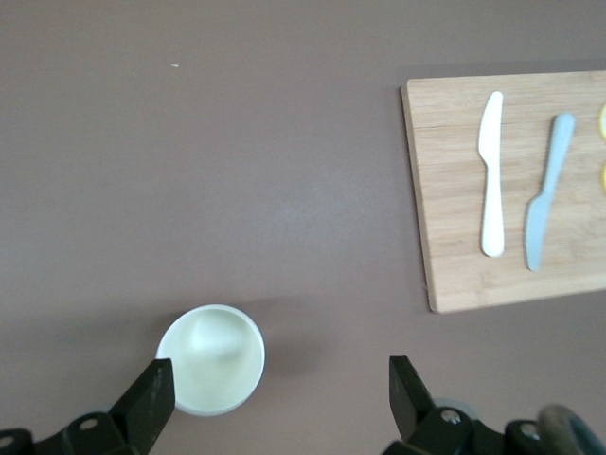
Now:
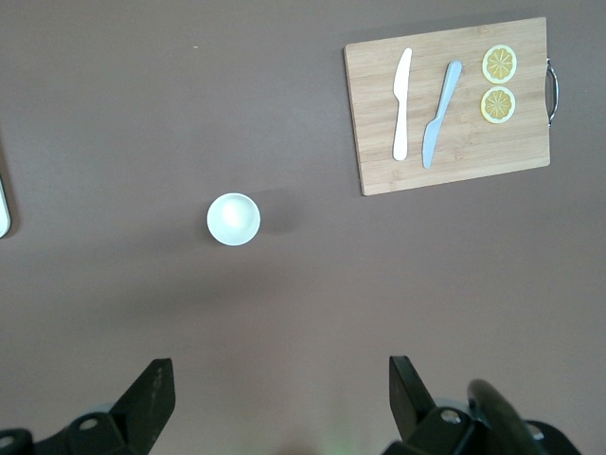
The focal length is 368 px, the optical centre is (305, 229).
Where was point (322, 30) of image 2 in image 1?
[370, 60]
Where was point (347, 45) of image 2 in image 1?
[408, 81]
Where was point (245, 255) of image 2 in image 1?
[226, 417]
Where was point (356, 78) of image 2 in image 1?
[423, 127]
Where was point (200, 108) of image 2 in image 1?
[171, 157]
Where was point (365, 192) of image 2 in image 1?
[439, 307]
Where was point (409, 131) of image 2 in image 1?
[504, 211]
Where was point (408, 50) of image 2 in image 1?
[497, 95]
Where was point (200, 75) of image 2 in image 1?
[177, 106]
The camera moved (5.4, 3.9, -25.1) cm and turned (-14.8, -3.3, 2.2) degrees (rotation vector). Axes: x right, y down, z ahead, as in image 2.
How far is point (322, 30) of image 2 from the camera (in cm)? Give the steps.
Same point in image 1: (370, 60)
Lens distortion: small
With the camera's turn undone = (370, 60) rotated by (14.8, 3.3, -2.2) degrees = (396, -81)
Shift in y = -81 - 30 = -111 px
Pixels from centre = -81 - 229 = -310 px
Depth = (focal length × move down - pixels from centre × move ahead) / shift = (368 × 3.9 - (-310) × (-25.1)) / (-111) = (1435.2 - 7781) / (-111) = -6345.8 / (-111) = 57.2 cm
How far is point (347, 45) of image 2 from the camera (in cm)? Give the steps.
Same point in image 1: (408, 81)
Lens distortion: small
With the camera's turn undone = (408, 81) rotated by (14.8, 3.3, -2.2) degrees = (441, -55)
Shift in y = -55 - 45 = -100 px
Pixels from centre = -55 - 229 = -284 px
Depth = (focal length × move down - pixels from centre × move ahead) / shift = (368 × 3.9 - (-284) × (-25.1)) / (-100) = (1435.2 - 7128.4) / (-100) = -5693.2 / (-100) = 56.9 cm
